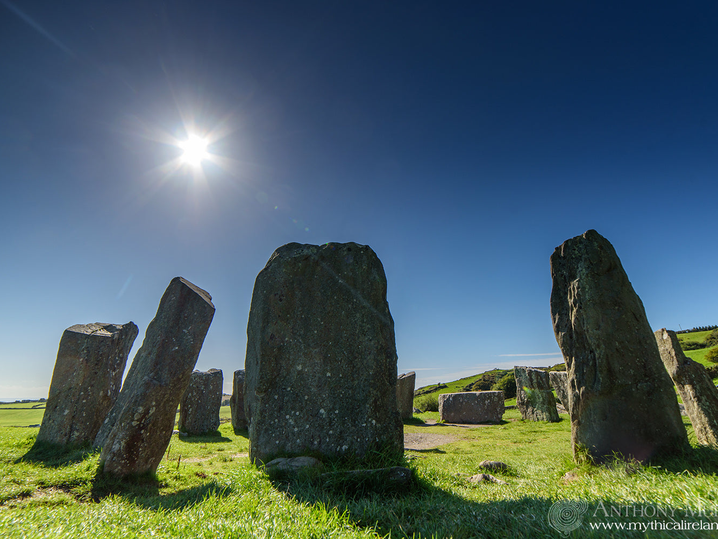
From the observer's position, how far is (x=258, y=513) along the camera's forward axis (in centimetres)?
375

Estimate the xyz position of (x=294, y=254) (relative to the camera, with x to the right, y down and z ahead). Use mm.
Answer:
(-1292, -279, 7289)

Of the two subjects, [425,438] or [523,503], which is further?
[425,438]

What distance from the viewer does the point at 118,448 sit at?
6245mm

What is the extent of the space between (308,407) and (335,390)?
0.55 m

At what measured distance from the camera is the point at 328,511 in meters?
3.87

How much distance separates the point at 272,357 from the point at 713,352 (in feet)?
131

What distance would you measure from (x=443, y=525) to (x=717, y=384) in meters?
29.9

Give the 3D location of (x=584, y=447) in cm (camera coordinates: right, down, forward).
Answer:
(373, 295, 578)

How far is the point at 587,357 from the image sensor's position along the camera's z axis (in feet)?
19.5

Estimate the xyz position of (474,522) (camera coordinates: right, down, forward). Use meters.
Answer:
(1.06, 2.32, 3.23)

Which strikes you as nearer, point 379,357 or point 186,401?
point 379,357

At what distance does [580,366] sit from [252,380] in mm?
5849

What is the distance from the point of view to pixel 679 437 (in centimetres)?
519

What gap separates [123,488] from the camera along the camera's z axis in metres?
6.02

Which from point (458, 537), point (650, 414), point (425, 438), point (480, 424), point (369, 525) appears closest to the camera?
point (458, 537)

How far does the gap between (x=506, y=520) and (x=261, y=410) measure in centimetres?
437

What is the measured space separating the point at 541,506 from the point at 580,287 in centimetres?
396

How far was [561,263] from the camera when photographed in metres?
6.92

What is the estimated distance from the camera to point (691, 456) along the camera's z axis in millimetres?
4734

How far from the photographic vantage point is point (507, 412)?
22.1 meters

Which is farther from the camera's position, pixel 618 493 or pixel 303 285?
pixel 303 285

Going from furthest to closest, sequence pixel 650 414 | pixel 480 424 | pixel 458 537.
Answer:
pixel 480 424 → pixel 650 414 → pixel 458 537
